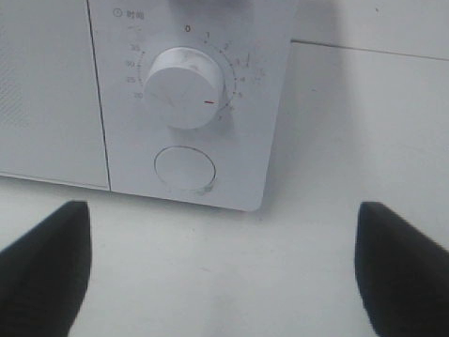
Operator: What's the move from fingertips to the microwave at (107,40), per gripper axis?
Robot: I'd say 5.4 centimetres to the left, 2.4 centimetres up and 12.0 centimetres forward.
